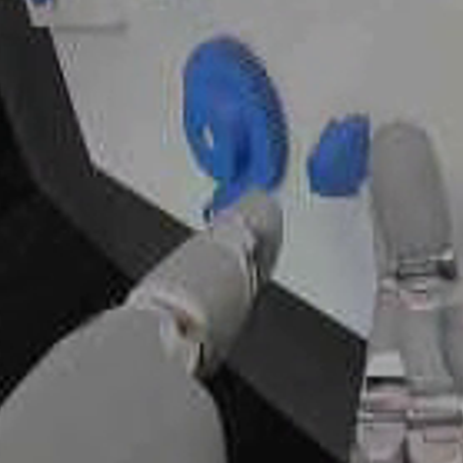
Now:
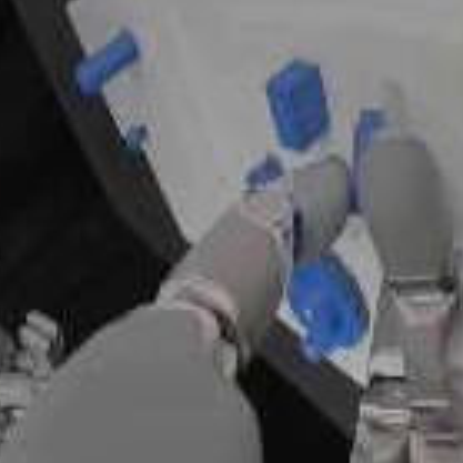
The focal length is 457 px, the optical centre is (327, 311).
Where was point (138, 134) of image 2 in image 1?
out of view
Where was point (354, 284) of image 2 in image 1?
[264, 83]
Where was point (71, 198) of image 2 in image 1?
out of view
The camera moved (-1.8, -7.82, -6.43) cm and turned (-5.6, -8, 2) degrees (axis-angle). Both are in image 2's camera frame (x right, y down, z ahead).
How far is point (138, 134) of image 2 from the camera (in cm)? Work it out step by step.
In image 1: out of view, so can't triangulate
Estimated depth ≈ 30.3 cm
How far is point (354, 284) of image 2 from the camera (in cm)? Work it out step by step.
In image 1: (264, 83)
Lens distortion: too large to triangulate
Estimated depth ≈ 23.2 cm
